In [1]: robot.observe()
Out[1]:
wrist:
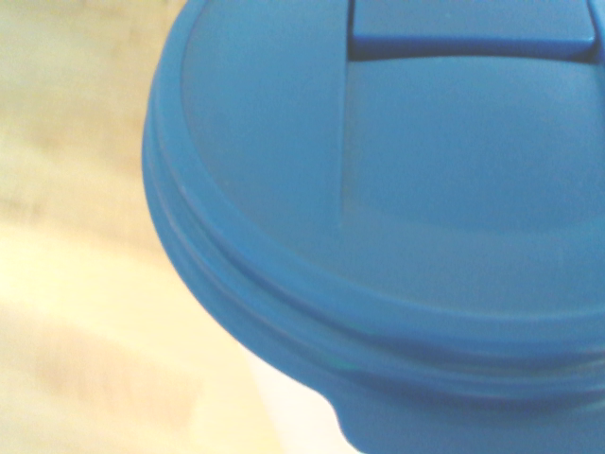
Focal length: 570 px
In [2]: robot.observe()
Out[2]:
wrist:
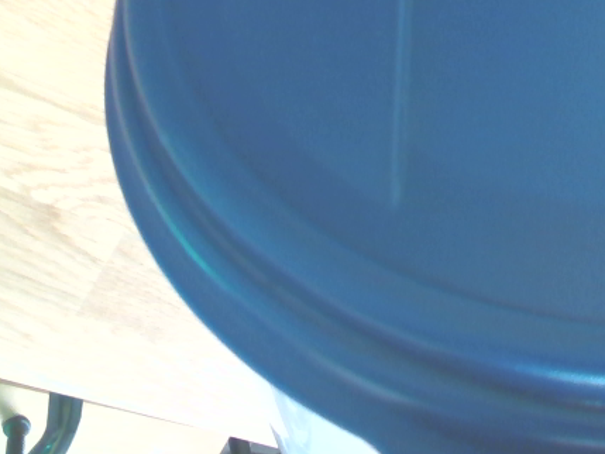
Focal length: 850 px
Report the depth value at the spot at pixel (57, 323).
414 mm

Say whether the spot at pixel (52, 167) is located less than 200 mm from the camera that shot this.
no

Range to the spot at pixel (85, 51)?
342 mm

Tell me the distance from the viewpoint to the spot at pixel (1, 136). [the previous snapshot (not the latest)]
379 mm

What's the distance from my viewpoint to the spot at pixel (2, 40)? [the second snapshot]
335 mm

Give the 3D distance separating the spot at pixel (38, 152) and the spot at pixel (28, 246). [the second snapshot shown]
47 mm

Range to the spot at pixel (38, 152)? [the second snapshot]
364 mm

